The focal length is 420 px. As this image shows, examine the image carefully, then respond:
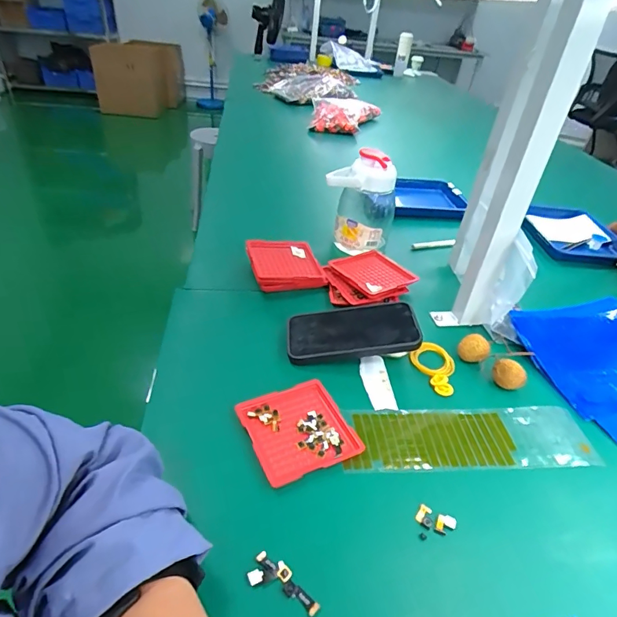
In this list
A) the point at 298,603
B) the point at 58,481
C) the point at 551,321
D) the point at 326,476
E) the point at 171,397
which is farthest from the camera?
the point at 551,321

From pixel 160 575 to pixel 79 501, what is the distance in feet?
0.23

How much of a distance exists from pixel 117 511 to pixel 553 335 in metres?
0.55

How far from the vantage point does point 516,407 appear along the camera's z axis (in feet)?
1.60

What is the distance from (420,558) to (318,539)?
85 millimetres

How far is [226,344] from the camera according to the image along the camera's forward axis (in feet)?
1.66

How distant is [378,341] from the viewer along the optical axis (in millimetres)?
497

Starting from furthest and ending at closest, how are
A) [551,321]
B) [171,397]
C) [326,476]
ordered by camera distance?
[551,321], [171,397], [326,476]

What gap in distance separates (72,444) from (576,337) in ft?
1.99

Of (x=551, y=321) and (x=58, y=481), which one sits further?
(x=551, y=321)

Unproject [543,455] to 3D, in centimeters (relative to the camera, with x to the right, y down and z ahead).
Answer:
(24.3, 15.1, 43.6)

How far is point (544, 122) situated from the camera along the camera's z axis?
0.43m

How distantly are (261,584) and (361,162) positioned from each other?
21.80 inches

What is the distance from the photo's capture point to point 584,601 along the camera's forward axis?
0.33 metres

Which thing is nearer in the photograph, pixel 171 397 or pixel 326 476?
pixel 326 476

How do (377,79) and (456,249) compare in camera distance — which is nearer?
(456,249)

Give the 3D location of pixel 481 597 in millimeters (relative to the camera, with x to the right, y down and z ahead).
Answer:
(134, 223, 326)

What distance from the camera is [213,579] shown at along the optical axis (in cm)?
31.4

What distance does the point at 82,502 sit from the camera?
0.27 m

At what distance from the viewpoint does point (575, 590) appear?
0.33 meters

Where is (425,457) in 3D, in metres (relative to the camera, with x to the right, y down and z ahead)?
(0.119, 0.152, 0.431)

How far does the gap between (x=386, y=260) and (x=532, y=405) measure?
0.935 ft

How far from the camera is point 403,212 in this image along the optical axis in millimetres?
816
